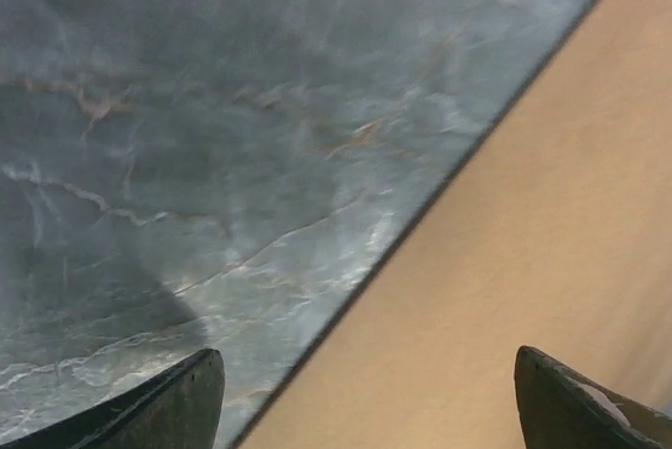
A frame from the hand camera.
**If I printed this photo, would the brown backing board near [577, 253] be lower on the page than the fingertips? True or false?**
False.

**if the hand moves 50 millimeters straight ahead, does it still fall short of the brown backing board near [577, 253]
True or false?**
true

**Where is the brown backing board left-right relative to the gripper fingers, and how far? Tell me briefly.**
93 millimeters to the right, more or less.

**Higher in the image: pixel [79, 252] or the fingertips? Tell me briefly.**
In the image, pixel [79, 252] appears higher than the fingertips.

